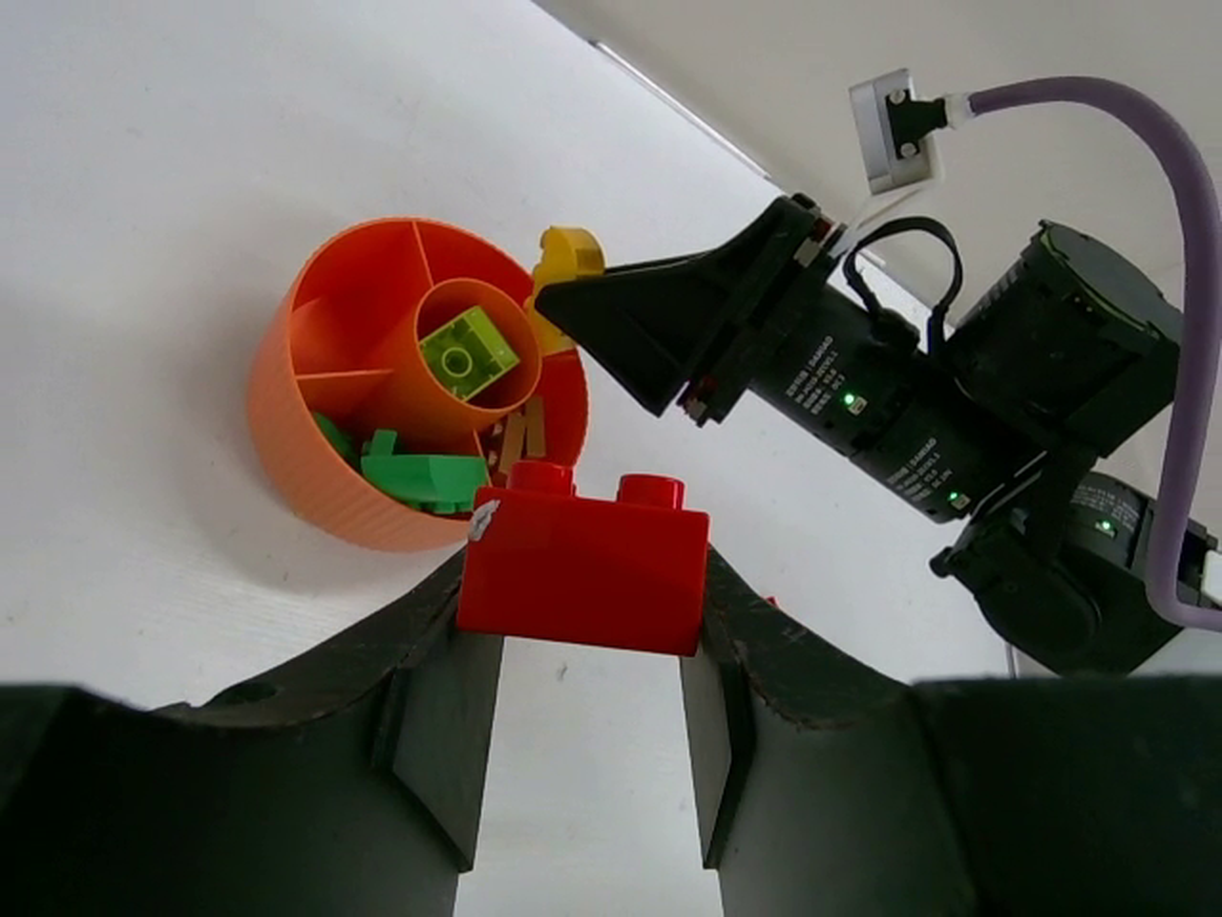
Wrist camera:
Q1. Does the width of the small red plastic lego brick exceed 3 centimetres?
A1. No

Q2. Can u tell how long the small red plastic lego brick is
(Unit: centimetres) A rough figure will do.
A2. Approximately 3 centimetres

